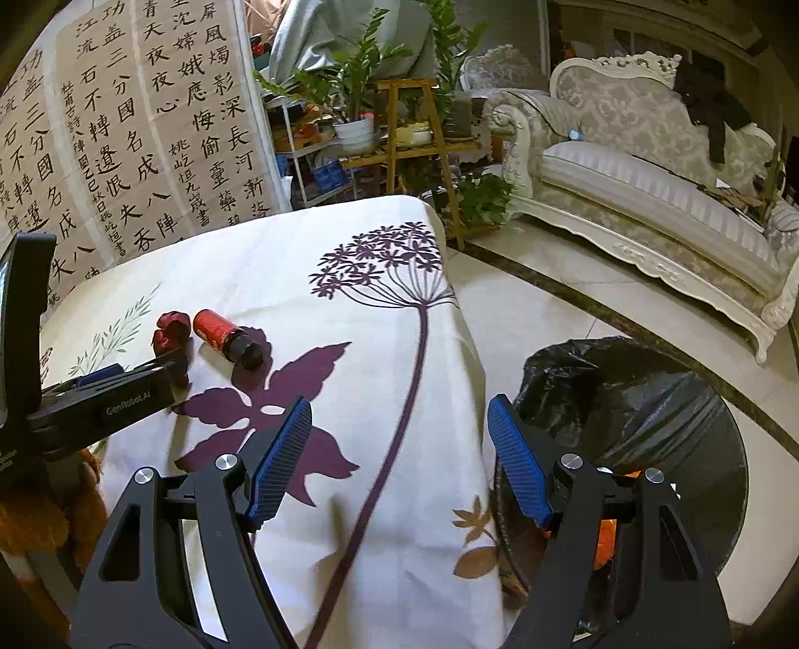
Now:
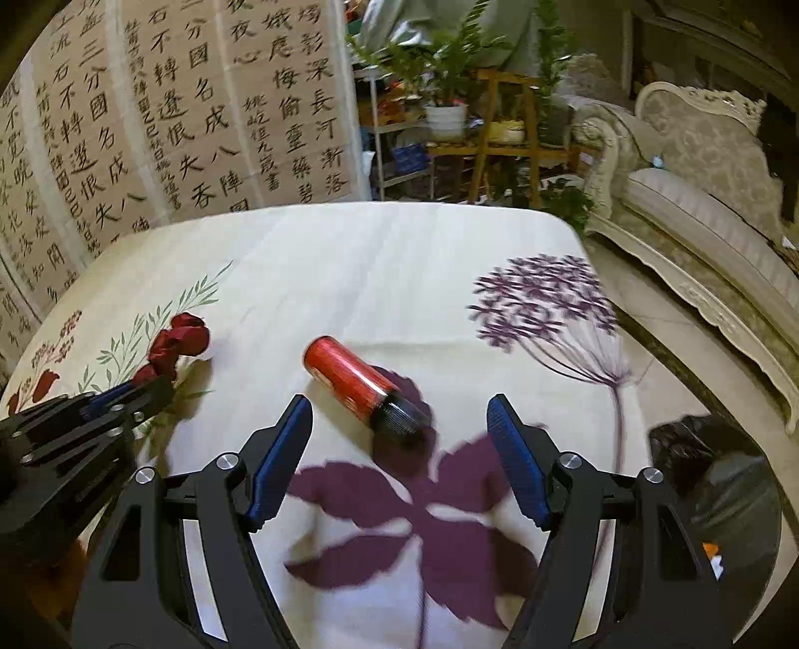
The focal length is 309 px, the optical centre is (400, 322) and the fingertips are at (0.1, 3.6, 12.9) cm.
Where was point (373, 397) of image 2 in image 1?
[225, 336]
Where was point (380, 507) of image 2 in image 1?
[233, 412]
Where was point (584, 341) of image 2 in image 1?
[399, 280]
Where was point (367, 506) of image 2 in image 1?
[225, 413]
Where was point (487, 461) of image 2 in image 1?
[303, 372]
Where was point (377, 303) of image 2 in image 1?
[249, 286]
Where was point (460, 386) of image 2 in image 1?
[293, 326]
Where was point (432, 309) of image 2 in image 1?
[285, 282]
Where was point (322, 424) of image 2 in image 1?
[206, 368]
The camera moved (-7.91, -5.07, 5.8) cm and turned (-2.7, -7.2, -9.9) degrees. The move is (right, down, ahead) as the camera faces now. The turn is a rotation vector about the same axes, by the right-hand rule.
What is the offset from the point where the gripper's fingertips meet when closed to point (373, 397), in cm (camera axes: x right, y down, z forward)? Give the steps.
Same point in image 1: (225, 336)
Lens distortion: significant, but it mostly cancels in the depth
Corrected for the turn = (225, 336) rotated by (2.7, 7.2, 9.9) degrees = (274, 296)
Parallax in y = 296 - 397 = -101 px
Pixels from centre = 296 - 322 = -26 px
Depth = (focal length * move down - pixels from centre * move ahead) / parallax = (309 * (-5.07) - (-26) * 5.8) / (-101) = (-1566.63 - (-150.8)) / (-101) = -1415.83 / (-101) = 14.0 cm
Right of the camera = (x - centre x) * depth / focal length = (373 - 400) * 14.0 / 309 = -1.2 cm
Down from the camera = (y - centre y) * depth / focal length = (397 - 322) * 14.0 / 309 = 3.4 cm
From the fingertips = (right, down, depth) - fingertips = (-1.2, 3.4, 14.0) - (0.1, 3.6, 12.9) = (-1.3, -0.2, 1.1) cm
Between the fingers? maybe
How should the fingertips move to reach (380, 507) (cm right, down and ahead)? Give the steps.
Same point in image 1: (233, 412)
Lens distortion: too large to triangulate
Depth ≈ 11.6 cm
Right of the camera ≈ -0.9 cm
Down from the camera ≈ 8.0 cm
From the fingertips = (right, down, depth) - fingertips = (-0.9, 8.0, 11.6) - (0.1, 3.6, 12.9) = (-1.0, 4.4, -1.3) cm
Between the fingers? no
